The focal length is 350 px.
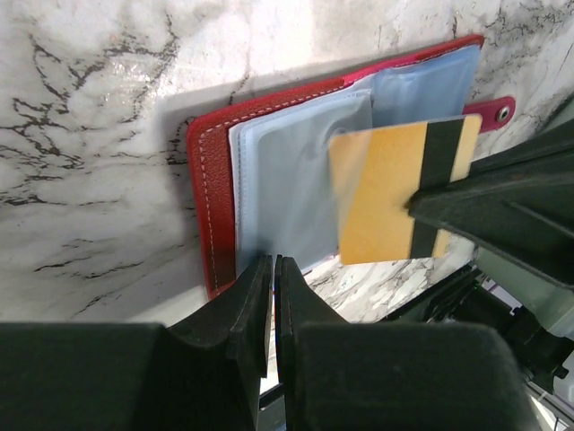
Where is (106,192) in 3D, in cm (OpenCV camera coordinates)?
(-5.1, -0.7, 9.6)

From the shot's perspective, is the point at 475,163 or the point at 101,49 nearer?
the point at 101,49

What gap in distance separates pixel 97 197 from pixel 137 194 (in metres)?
0.011

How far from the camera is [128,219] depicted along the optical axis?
0.345ft

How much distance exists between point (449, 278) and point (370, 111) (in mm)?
357

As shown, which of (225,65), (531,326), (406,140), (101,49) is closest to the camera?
(101,49)

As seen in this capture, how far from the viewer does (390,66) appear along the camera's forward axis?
132 mm

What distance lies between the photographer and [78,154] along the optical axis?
86 mm

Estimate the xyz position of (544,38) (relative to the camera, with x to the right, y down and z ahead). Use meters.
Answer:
(0.164, -0.117, 0.223)

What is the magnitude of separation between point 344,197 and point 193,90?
7.9 centimetres

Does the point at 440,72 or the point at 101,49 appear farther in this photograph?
the point at 440,72

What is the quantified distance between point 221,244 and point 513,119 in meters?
0.258

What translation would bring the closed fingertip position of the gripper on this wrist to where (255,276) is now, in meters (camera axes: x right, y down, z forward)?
(-0.005, -0.001, -0.035)

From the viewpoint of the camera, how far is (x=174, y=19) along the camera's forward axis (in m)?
0.083

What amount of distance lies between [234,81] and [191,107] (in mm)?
15

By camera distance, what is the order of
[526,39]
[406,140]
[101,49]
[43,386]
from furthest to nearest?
[526,39], [406,140], [101,49], [43,386]

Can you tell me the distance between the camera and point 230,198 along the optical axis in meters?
0.117

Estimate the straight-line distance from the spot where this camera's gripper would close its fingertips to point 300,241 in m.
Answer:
0.016

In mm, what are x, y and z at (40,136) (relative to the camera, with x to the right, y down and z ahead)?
(-57, -19, 79)

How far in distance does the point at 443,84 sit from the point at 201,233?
11.9cm

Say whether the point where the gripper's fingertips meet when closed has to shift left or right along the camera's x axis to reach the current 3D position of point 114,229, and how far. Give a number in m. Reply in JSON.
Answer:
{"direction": "left", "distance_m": 0.046}

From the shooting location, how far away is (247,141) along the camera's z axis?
106 millimetres

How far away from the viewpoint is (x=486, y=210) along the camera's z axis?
142 mm

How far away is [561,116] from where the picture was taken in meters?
0.338

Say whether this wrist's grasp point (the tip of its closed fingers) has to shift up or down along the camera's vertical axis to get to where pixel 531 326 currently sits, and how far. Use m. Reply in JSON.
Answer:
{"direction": "down", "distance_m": 0.112}

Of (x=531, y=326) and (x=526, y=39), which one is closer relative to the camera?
(x=526, y=39)

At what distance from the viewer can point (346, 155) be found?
0.447 ft
